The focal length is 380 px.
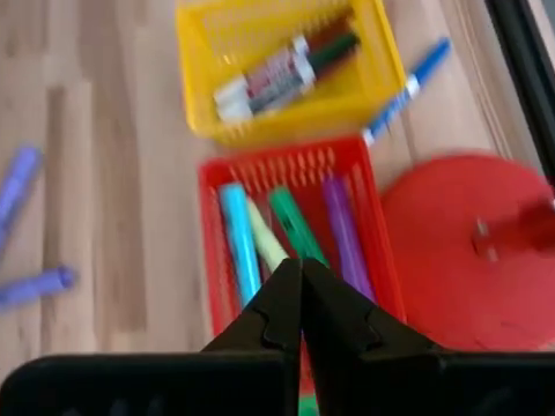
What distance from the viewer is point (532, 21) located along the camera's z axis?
12.06 inches

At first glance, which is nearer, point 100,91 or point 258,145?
point 258,145

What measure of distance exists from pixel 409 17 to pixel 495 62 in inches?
3.26

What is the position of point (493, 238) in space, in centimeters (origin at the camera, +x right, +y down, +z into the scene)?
(12.2, 1.7, 21.3)

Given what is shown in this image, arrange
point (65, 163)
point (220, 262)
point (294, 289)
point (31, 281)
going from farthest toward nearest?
1. point (65, 163)
2. point (31, 281)
3. point (220, 262)
4. point (294, 289)

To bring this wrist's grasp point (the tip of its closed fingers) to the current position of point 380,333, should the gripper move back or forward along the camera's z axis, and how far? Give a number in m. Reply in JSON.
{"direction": "back", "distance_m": 0.046}

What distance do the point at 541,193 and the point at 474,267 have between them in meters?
0.072

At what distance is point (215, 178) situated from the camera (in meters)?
0.261

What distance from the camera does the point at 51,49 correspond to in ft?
1.162

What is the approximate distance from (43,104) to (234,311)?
0.266 meters

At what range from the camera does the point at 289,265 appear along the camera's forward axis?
0.099m

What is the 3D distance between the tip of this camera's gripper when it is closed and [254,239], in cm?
16.7

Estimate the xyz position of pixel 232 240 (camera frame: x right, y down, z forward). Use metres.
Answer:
(-0.032, 0.023, 0.265)

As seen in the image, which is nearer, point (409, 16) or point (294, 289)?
point (294, 289)

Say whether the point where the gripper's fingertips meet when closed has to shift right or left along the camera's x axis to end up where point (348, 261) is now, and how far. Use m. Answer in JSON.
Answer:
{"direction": "right", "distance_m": 0.041}

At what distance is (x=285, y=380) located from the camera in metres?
0.036

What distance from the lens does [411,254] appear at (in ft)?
0.845

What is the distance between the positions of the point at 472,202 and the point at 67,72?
367mm

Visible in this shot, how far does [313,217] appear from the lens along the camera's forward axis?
0.946 ft

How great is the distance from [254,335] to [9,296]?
30.4cm

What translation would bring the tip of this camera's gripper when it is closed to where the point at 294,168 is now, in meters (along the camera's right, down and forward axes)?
(0.004, -0.047, 0.162)

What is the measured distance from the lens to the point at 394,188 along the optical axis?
0.270 meters

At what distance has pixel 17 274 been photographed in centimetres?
30.1

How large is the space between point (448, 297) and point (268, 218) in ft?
0.447

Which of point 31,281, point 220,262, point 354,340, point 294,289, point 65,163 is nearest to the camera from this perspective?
point 354,340

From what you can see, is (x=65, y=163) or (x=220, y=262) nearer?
(x=220, y=262)

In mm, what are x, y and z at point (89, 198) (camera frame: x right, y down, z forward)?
(-160, -8, 313)
